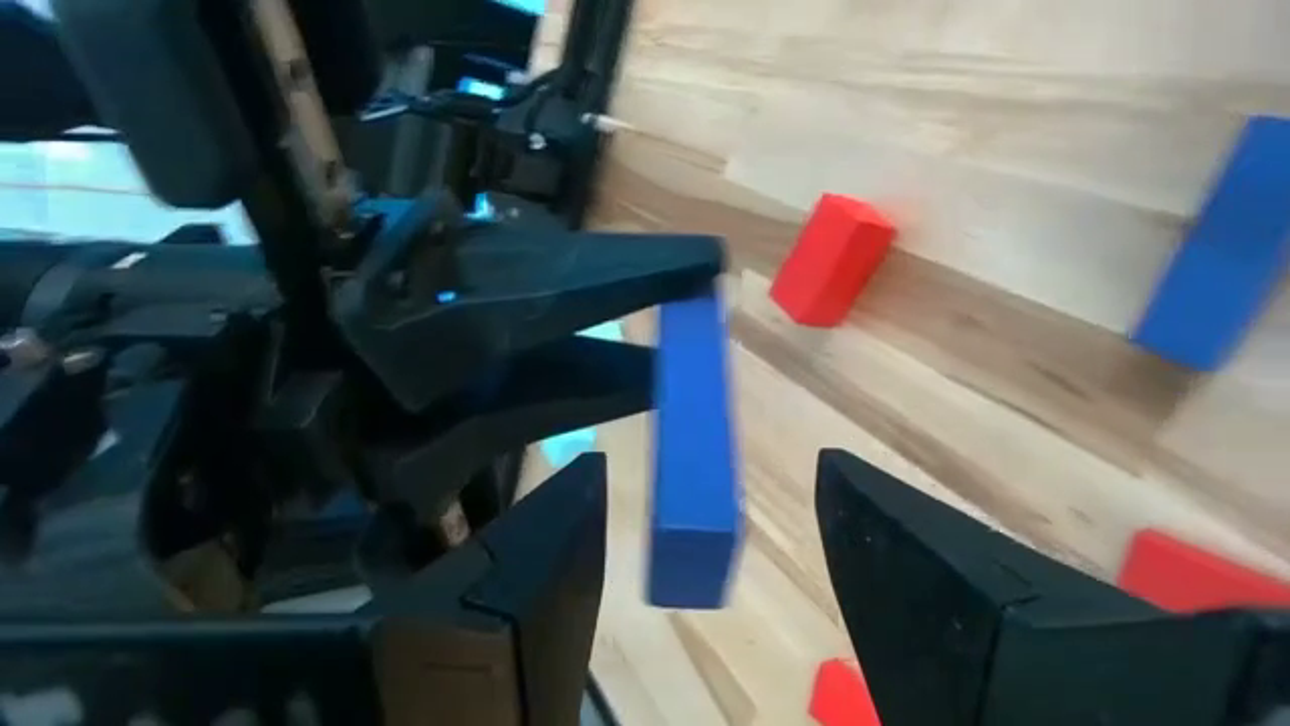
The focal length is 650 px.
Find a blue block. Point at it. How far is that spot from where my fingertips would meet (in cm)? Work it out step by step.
Where the fingertips would meet: pixel (720, 475), depth ≈ 10.9 cm
Blue block: pixel (696, 527), depth ≈ 10.9 cm
Ahead = object depth - fingertip depth = 10.9 - 10.9 = 0.0 cm
Right of the fingertips ≈ -0.4 cm
Down from the fingertips ≈ 0.9 cm
Distance = sqrt(ahead^2 + right^2 + down^2) = sqrt(0.0^2 + (-0.4)^2 + 0.9^2) = 1.0 cm
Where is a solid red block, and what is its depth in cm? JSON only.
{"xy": [1176, 575], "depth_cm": 20.7}
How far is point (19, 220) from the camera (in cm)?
211.2
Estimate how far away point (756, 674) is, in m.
0.378
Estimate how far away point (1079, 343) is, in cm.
24.5
